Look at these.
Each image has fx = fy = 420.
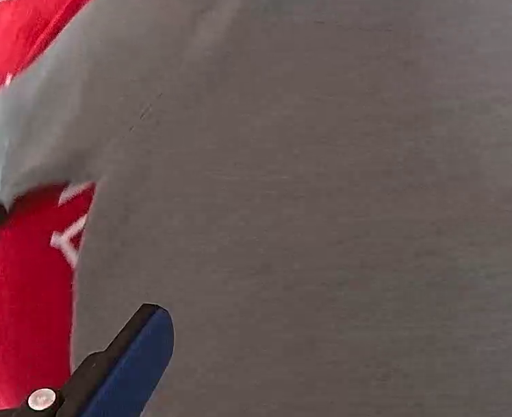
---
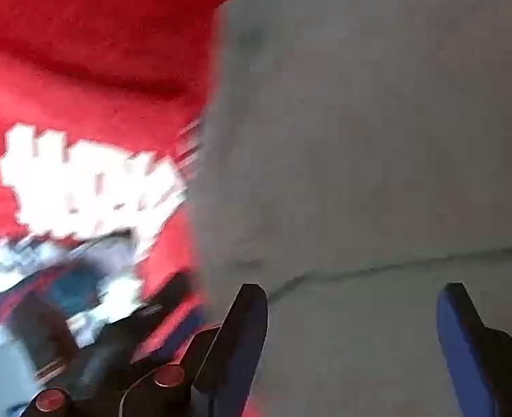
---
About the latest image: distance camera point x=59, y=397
The depth is 3.2 inches.

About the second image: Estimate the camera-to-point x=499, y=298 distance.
4.8 inches from the camera.

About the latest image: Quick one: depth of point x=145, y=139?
20.7 inches or so.

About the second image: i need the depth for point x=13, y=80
13.5 inches.

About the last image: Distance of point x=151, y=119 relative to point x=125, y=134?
Close to 2.5 inches.

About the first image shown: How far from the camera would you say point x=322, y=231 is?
About 7.0 inches from the camera.

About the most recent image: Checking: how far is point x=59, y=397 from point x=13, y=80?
roughly 14.1 inches

